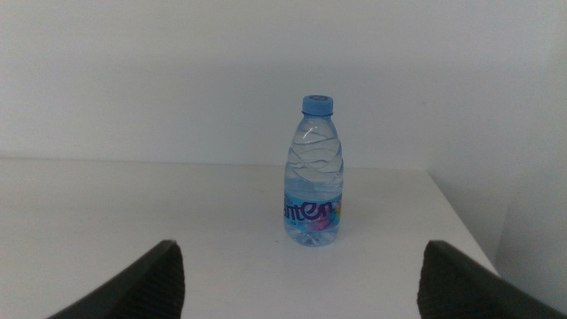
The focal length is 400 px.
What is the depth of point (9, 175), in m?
0.619
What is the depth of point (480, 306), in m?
0.086
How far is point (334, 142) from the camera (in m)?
0.436
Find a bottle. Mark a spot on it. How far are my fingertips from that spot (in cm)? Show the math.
Where the fingertips would meet: pixel (306, 265), depth ≈ 11.9 cm
Bottle: pixel (312, 177), depth ≈ 43.3 cm
Ahead = object depth - fingertip depth = 43.3 - 11.9 = 31.4 cm
Right of the fingertips ≈ 2.4 cm
Down from the fingertips ≈ -1.1 cm
Total distance = √(ahead² + right² + down²) = √(31.4² + 2.4² + (-1.1)²) = 31.5 cm
